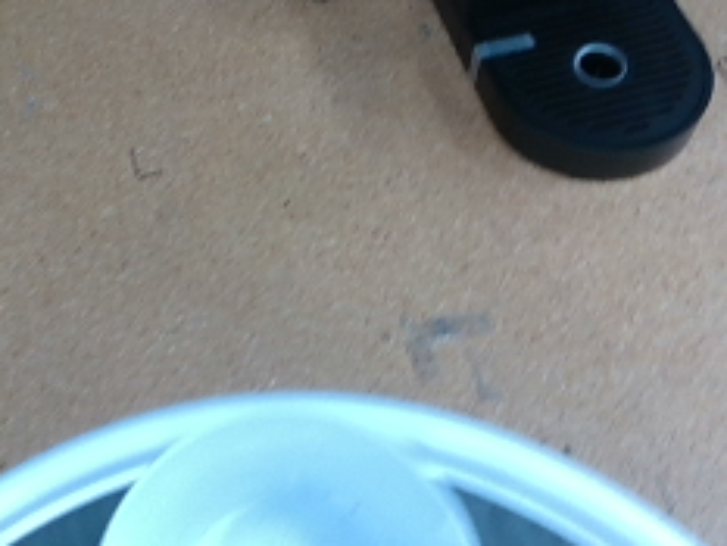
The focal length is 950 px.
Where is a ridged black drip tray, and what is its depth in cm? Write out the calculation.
Position in the image: (597, 82)
Endpoints: (491, 115), (705, 59)
Size in pixels = sqrt((705 - 491)^2 + (115 - 59)^2) = 221 px
Actual size: about 11.7 cm
Depth = focal length * actual size / size in pixels = 950 * 11.7 / 221 = 50.3 cm
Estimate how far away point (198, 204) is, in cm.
51.9
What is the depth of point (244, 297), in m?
0.49
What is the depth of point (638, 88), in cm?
51.0
